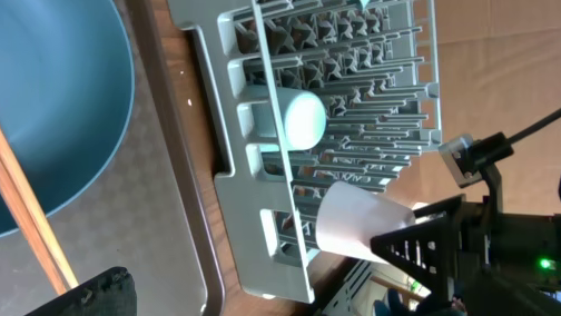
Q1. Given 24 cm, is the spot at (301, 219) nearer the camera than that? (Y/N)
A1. N

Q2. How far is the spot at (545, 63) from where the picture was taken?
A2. 69.2 cm

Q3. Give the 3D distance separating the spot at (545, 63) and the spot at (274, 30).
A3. 59.7 cm

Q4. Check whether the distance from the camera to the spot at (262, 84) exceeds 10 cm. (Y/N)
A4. Y

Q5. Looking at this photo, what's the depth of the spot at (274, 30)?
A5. 43.6 cm

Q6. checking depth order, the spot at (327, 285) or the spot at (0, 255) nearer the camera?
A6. The spot at (0, 255)

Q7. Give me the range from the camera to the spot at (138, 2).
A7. 32.0 cm

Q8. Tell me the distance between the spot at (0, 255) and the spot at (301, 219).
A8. 24.6 cm

